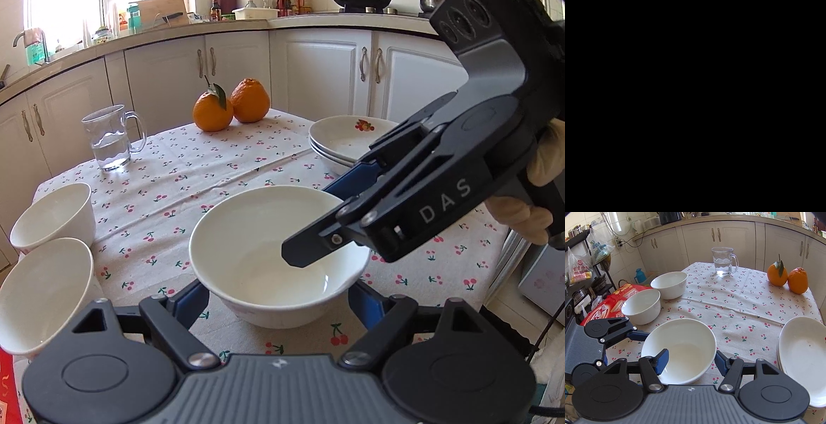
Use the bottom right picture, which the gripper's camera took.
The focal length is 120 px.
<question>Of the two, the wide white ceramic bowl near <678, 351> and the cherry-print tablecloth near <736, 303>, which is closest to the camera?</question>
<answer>wide white ceramic bowl</answer>
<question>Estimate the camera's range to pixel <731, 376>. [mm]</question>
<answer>68</answer>
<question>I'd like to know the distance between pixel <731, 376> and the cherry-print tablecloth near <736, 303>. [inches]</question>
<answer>10.1</answer>
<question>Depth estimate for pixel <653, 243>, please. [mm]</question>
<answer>1275</answer>
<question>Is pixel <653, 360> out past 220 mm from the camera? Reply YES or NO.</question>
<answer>NO.</answer>
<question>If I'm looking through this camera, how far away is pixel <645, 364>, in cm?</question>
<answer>8.3</answer>
